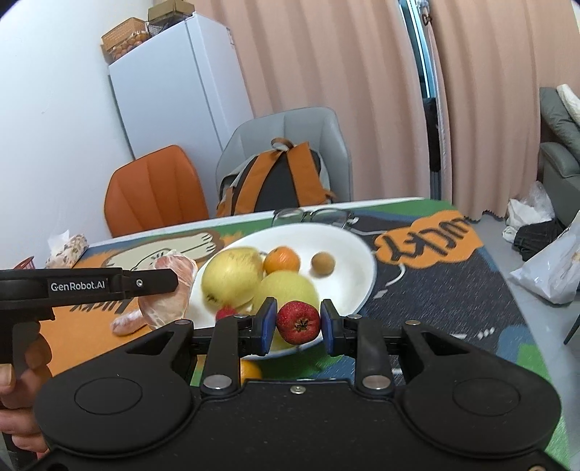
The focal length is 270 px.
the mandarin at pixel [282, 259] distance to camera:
0.301 metres
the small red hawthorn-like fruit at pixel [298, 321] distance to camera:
0.119 metres
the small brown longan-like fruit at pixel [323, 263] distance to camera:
0.300 metres
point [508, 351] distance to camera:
0.165 metres
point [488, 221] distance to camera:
1.494 metres
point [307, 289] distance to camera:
0.217 metres
